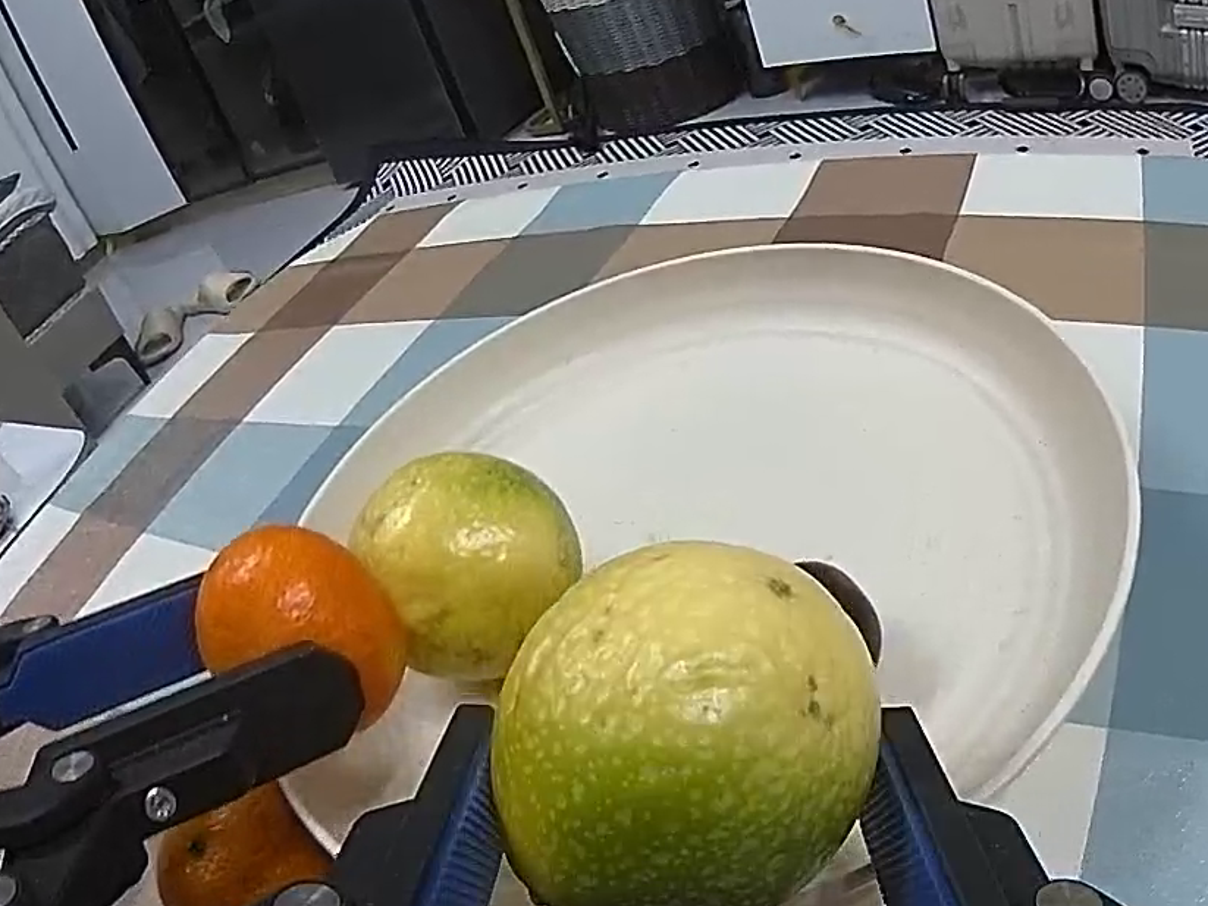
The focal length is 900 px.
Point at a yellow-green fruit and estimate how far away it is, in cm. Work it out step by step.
Pixel: (466, 541)
Endpoints: (405, 626), (525, 470)
Span in pixels = sqrt((525 - 405)^2 + (626 - 470)^2) = 197 px
Real span: about 3.8 cm
Depth = focal length * real span / span in pixels = 900 * 3.8 / 197 = 17.4 cm
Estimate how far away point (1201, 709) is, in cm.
14.6
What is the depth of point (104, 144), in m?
2.483
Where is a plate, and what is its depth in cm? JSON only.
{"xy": [881, 416], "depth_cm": 22.0}
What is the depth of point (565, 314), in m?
0.263
